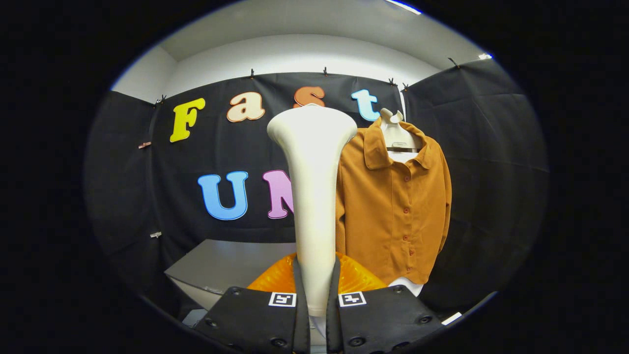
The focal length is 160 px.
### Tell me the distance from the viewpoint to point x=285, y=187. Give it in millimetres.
907 millimetres or so.

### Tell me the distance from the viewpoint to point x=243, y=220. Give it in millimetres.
867 millimetres or so.

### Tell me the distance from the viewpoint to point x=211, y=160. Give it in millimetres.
806 millimetres or so.

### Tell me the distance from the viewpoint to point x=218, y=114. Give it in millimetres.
790 millimetres or so.

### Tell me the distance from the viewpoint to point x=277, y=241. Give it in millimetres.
915 millimetres or so.

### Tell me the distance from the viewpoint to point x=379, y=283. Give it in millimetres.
77 millimetres or so.

